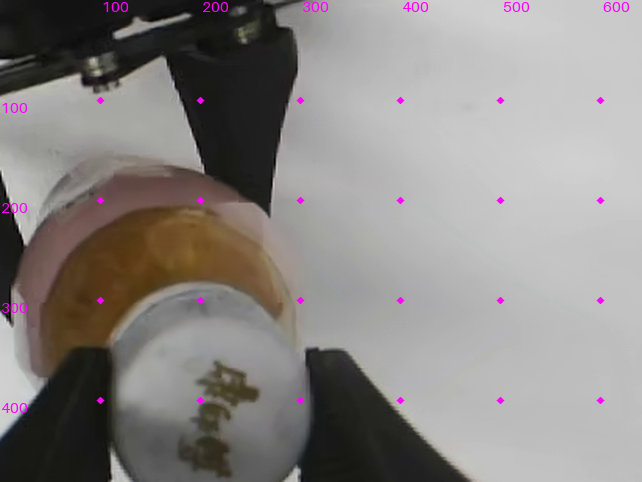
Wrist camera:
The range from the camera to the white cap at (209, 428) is 112 millimetres.
